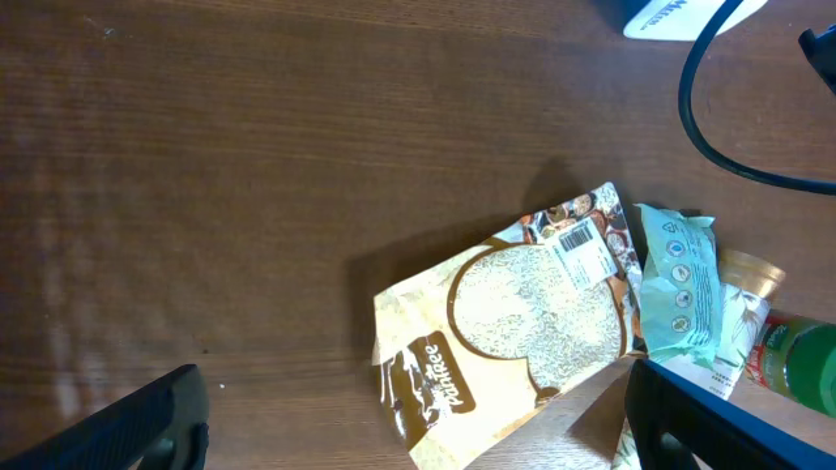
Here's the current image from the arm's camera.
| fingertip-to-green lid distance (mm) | 354 |
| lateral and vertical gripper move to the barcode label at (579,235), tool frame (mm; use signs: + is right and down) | 125, 74 |
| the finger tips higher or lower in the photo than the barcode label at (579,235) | lower |
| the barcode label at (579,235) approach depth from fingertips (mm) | 228 |
